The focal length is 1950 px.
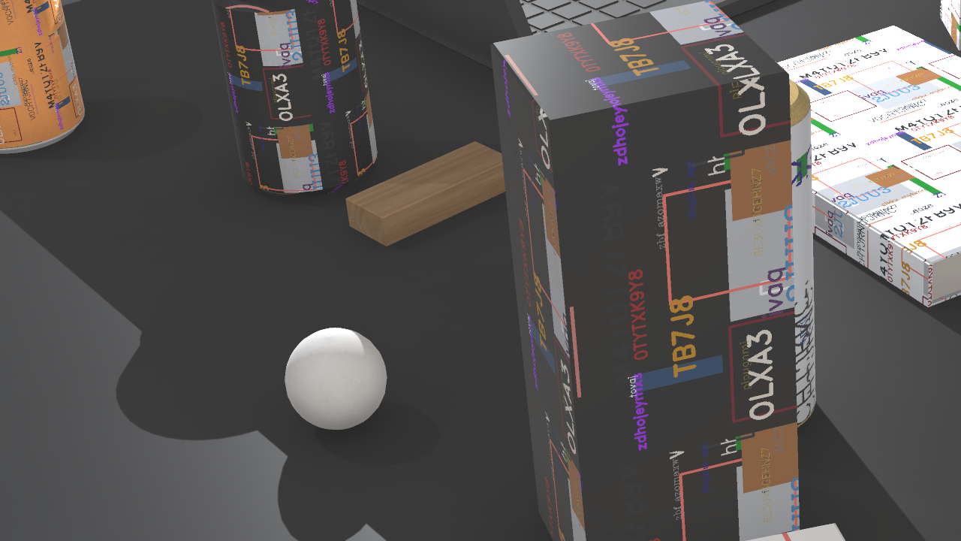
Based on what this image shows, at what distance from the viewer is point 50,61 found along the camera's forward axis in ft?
3.318

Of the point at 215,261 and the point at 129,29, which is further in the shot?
the point at 129,29

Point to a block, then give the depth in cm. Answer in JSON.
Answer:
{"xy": [427, 194], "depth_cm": 90.4}

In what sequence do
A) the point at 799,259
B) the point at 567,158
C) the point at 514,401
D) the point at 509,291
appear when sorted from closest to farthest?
the point at 567,158
the point at 799,259
the point at 514,401
the point at 509,291

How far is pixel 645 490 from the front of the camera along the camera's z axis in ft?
2.084

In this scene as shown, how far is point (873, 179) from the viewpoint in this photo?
0.862 m

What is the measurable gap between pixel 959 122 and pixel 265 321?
331 mm

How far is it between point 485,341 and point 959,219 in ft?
0.676

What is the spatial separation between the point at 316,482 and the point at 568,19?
0.416 m

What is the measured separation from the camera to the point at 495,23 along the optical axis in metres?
1.015

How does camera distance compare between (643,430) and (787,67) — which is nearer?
(643,430)

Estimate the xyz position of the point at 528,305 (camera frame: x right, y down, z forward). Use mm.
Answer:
(16, 12, 648)

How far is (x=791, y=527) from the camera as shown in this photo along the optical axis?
2.162ft

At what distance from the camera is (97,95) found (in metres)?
1.082

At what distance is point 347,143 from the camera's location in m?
0.937

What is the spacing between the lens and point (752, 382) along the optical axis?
62.6cm

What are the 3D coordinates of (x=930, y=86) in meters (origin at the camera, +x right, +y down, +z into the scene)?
(0.216, -0.089, 0.938)

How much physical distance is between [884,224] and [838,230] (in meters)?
0.028
